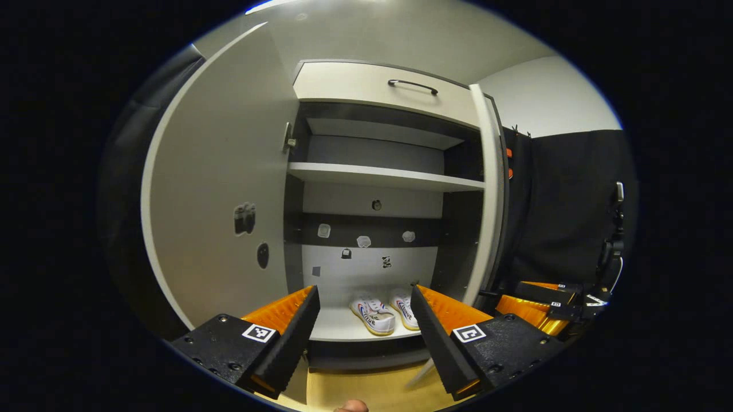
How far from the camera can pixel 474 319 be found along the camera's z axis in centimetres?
7.6

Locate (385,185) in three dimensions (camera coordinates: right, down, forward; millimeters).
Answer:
(55, -74, 513)

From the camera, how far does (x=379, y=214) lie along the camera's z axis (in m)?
0.60

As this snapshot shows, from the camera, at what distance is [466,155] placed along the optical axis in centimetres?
47.9

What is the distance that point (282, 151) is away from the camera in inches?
10.09

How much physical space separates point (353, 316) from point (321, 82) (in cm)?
69.0

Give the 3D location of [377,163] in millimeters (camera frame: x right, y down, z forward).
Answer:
(40, -171, 599)

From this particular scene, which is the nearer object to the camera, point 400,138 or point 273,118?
point 273,118

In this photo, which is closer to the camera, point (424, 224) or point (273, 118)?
point (273, 118)

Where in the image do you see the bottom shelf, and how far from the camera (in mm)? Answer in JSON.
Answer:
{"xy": [344, 326], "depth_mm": 394}

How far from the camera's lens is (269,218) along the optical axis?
0.23 m

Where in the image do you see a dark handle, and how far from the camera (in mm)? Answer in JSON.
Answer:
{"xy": [413, 85], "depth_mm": 319}

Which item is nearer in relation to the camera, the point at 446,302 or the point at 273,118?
the point at 446,302

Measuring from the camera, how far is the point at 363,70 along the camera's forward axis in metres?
0.31

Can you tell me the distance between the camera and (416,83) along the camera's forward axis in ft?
1.05

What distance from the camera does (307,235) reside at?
57.1cm

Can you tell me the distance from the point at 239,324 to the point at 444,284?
62.9cm

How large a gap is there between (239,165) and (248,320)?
151 mm

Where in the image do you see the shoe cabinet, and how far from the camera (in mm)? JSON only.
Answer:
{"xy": [378, 85], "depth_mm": 312}

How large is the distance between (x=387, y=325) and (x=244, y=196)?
428 millimetres
